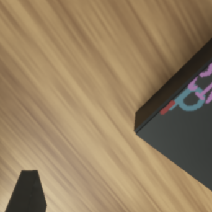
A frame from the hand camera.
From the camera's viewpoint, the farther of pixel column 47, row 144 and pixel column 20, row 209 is pixel column 47, row 144.
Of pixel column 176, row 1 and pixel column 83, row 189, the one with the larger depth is pixel column 83, row 189.
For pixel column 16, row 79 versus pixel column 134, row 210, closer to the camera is pixel column 16, row 79.
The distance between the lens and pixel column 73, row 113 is 0.137 m.
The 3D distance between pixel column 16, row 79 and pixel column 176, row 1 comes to 0.067 m.
